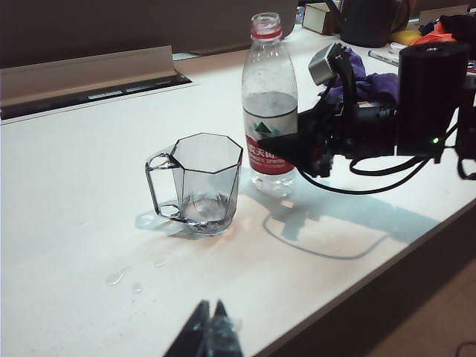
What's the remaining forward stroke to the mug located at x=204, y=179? The mug located at x=204, y=179 is 23.9 centimeters ahead.
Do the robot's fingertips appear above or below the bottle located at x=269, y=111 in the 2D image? In the 2D image, the robot's fingertips are below the bottle located at x=269, y=111.
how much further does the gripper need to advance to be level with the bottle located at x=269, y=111 30.4 centimeters more.
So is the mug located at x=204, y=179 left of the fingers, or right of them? The answer is left.
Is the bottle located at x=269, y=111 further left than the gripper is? No
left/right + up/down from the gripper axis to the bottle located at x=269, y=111 It's 3.5 centimeters right and 3.8 centimeters down.
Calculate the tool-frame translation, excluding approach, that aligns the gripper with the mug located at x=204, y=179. It's 3.4 centimeters left and 9.0 centimeters down in the gripper's frame.
